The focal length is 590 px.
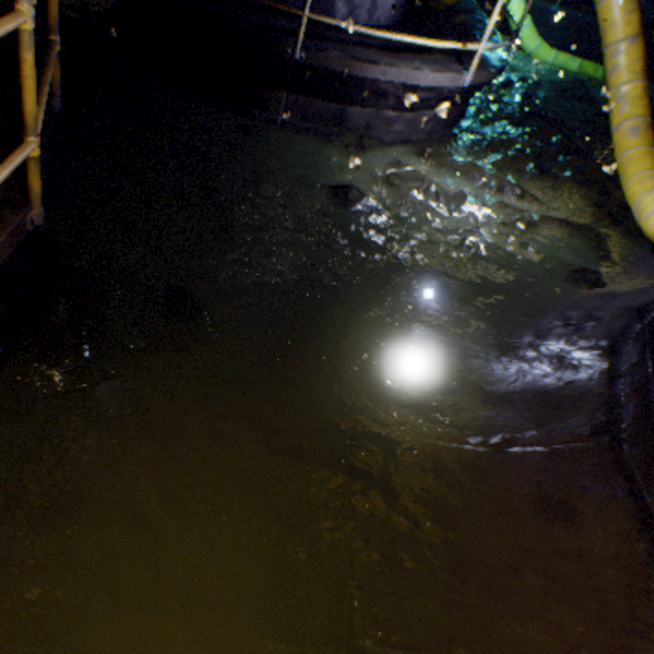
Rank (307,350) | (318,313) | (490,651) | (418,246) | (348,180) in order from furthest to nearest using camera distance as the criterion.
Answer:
(348,180) → (418,246) → (318,313) → (307,350) → (490,651)

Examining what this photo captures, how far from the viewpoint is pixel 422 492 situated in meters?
3.00

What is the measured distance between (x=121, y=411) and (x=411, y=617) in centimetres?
176

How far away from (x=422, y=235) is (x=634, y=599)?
3460mm

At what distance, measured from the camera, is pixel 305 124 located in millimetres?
6235

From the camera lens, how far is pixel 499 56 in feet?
25.2

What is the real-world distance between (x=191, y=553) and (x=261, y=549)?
33cm

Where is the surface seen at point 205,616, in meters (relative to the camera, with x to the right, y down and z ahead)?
(-0.50, 1.21, 2.30)

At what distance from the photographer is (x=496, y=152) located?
23.9 ft

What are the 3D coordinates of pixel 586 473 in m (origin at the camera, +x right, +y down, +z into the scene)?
(1.31, 0.76, 3.08)

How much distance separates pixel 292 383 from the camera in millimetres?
3587

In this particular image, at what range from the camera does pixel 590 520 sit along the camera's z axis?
2.86m

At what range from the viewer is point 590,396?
3.58 m

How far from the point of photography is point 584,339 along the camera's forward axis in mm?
4162

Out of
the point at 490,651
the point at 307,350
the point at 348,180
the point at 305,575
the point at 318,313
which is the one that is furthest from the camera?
the point at 348,180

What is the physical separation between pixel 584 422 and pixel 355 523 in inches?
58.4

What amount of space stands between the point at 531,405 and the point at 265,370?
5.25ft

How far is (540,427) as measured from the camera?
3419mm

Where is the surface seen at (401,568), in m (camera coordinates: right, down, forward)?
(0.33, 1.10, 2.61)

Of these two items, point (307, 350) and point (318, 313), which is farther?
point (318, 313)

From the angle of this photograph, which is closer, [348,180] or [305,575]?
[305,575]

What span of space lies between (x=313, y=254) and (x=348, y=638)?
123 inches

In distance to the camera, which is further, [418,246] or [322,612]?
[418,246]
